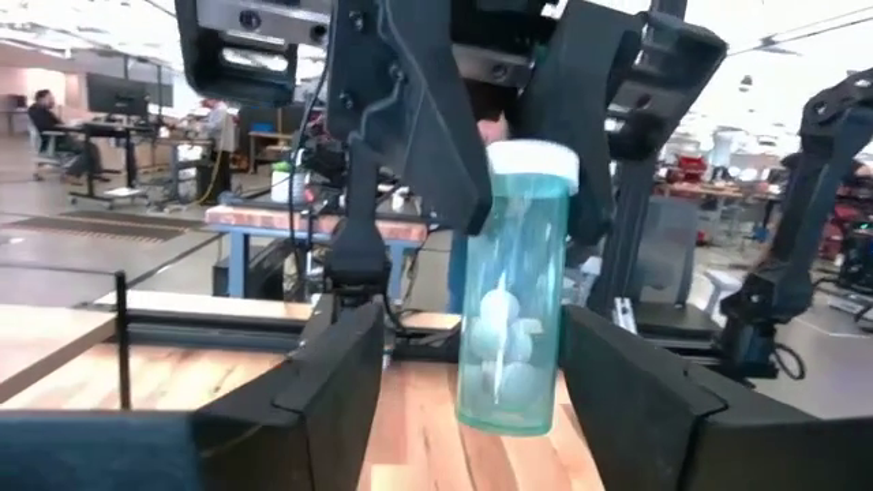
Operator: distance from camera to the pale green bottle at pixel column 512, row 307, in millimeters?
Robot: 99 millimeters
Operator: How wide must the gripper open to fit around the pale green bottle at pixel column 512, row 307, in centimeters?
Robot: 2.2 centimeters
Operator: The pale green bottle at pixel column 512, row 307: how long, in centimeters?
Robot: 6.7 centimeters
